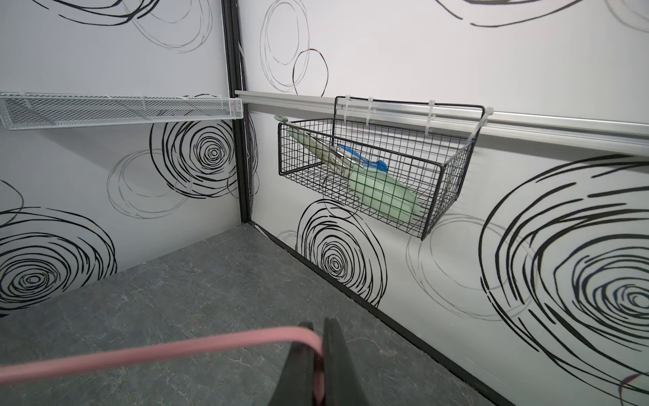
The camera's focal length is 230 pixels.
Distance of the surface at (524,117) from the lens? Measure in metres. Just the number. 0.284
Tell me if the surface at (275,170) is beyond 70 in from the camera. No.
